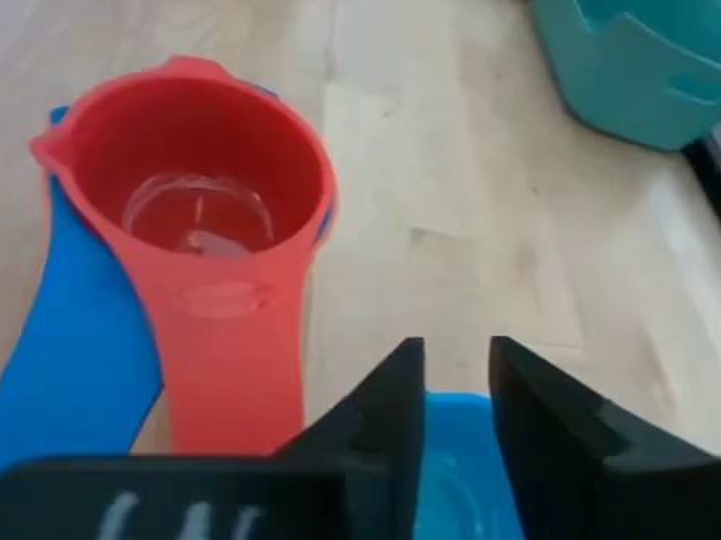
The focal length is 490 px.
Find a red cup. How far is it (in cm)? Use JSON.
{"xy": [203, 165], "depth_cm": 17.3}
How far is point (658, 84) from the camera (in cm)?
31.6
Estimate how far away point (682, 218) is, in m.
0.343
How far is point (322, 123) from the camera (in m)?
0.258
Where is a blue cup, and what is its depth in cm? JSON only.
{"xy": [54, 374], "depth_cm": 10.6}
